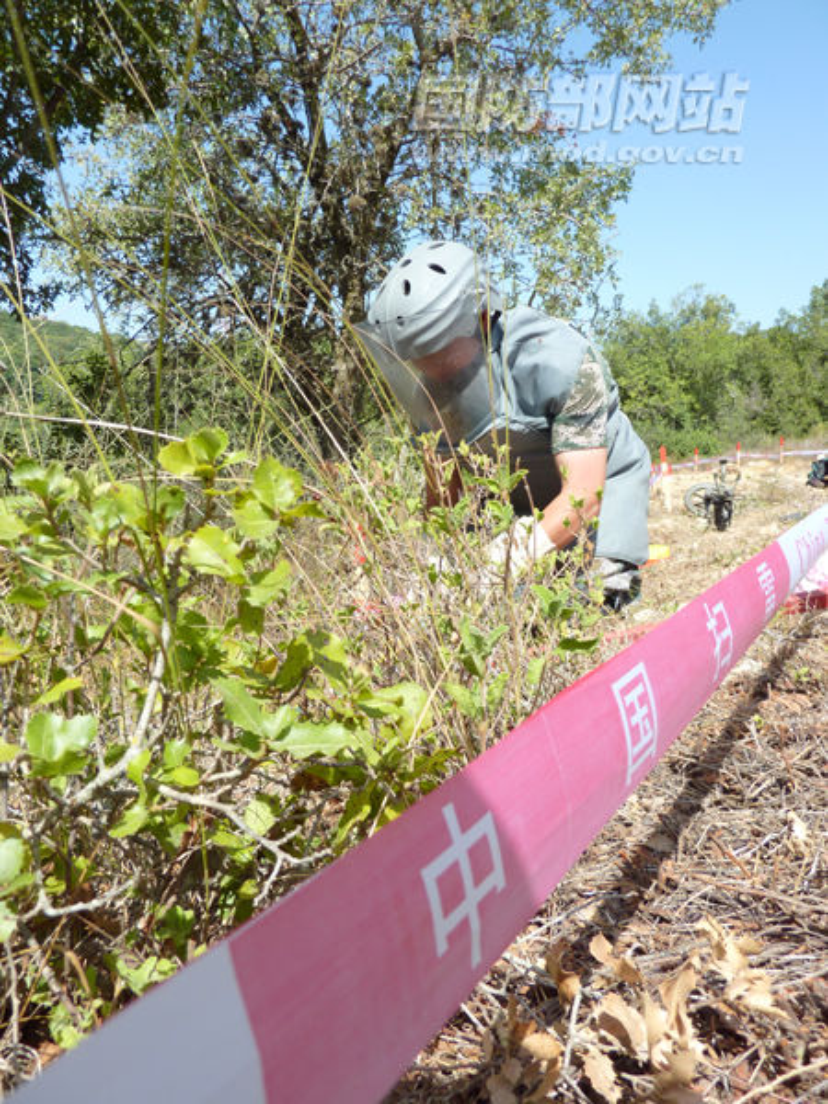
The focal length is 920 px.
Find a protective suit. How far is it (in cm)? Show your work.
Pixel: (534, 418)
Edge pixels: (365, 326), (648, 495)
Size in pixels = √((648 − 365)² + (495 − 326)²) = 330 px
True size ≈ 72.4 cm
Depth = focal length × true size ÷ size in pixels = 920 × 72.4 ÷ 330 = 201.8 cm
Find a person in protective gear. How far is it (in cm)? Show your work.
Pixel: (516, 407)
Edge pixels: (398, 264), (637, 591)
Size in pixels = √((637 − 398)² + (591 − 264)²) = 405 px
True size ≈ 86.6 cm
Depth = focal length × true size ÷ size in pixels = 920 × 86.6 ÷ 405 = 196.7 cm
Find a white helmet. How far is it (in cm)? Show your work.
Pixel: (429, 330)
Edge pixels: (424, 245), (451, 442)
Size in pixels = √((451 − 424)² + (442 − 245)²) = 199 px
True size ≈ 40.0 cm
Depth = focal length × true size ÷ size in pixels = 920 × 40.0 ÷ 199 = 184.9 cm
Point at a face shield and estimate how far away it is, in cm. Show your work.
Pixel: (442, 385)
Edge pixels: (356, 328), (501, 411)
Size in pixels = √((501 − 356)² + (411 − 328)²) = 167 px
True size ≈ 35.8 cm
Depth = focal length × true size ÷ size in pixels = 920 × 35.8 ÷ 167 = 197.2 cm
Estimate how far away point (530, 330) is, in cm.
203.0
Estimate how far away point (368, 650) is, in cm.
125.1
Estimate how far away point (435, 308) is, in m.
1.795
